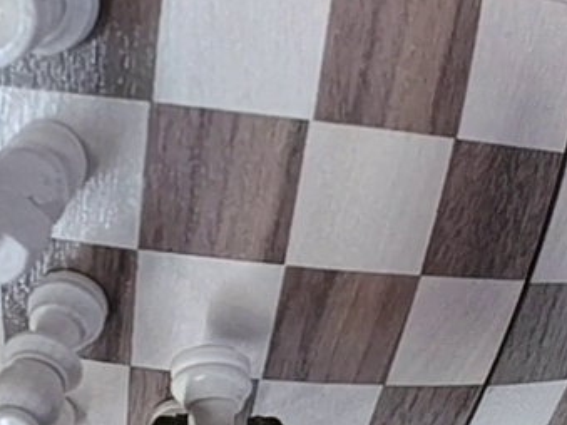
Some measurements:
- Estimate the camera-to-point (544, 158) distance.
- 11.3 cm
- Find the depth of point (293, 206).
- 11.1 cm
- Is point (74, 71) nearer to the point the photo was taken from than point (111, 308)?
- yep
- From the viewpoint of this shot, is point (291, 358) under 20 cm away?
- yep
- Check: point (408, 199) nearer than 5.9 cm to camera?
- nope
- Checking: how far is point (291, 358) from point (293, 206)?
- 3.7 cm
